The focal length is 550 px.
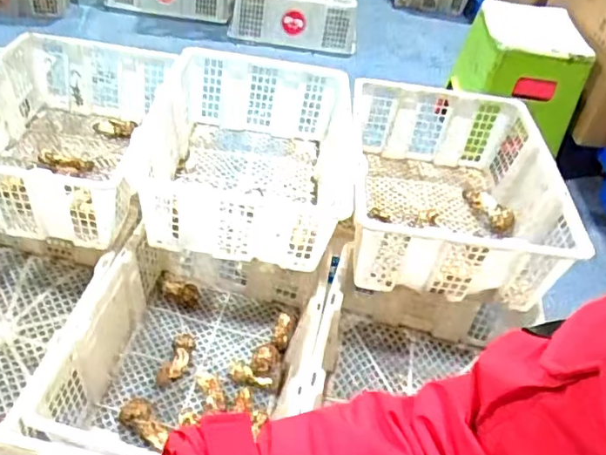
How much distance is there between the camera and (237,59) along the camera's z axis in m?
1.082

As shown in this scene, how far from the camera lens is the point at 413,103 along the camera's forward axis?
1.168 m

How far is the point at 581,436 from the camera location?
298 millimetres

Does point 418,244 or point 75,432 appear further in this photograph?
point 418,244

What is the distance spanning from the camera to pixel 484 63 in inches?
66.51

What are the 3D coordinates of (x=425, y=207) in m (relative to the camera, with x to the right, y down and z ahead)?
(0.238, -0.038, 1.106)

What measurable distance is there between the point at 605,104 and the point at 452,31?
2.272 feet

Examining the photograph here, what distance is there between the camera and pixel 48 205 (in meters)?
0.835

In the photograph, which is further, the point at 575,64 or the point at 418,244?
the point at 575,64

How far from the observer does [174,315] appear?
101.7 centimetres

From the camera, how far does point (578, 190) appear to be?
1.530m

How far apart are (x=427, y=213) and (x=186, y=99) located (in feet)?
1.738

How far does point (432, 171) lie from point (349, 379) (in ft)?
1.637

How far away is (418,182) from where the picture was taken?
46.80 inches

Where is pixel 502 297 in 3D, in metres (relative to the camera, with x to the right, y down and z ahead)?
(0.328, 0.116, 0.942)

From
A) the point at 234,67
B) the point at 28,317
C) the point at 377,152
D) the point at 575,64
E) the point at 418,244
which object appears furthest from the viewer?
the point at 575,64

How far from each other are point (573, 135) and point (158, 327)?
3.954 ft

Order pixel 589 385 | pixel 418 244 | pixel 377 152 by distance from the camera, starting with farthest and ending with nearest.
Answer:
pixel 377 152, pixel 418 244, pixel 589 385

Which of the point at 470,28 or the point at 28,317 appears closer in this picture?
the point at 28,317

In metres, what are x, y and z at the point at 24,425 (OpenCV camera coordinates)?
(-0.351, 0.251, 0.672)

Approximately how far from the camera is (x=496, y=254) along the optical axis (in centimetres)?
86.5

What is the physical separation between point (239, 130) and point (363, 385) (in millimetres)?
591

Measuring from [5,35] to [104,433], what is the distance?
4.253ft
